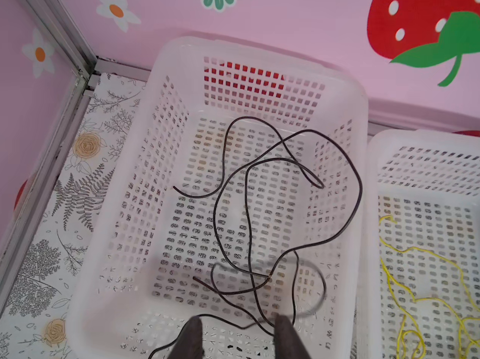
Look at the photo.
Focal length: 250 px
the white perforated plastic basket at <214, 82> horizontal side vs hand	Left
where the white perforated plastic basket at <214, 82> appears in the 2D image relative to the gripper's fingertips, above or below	Above
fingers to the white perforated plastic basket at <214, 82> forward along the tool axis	32.2cm
